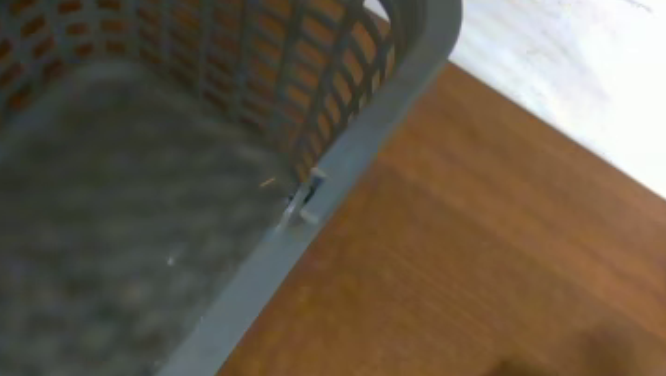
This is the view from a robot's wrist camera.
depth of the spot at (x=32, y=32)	467 millimeters
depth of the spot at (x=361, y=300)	517 millimeters
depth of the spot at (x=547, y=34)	559 millimeters
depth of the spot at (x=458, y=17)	291 millimeters
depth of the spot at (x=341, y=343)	498 millimeters
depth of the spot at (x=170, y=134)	517 millimeters
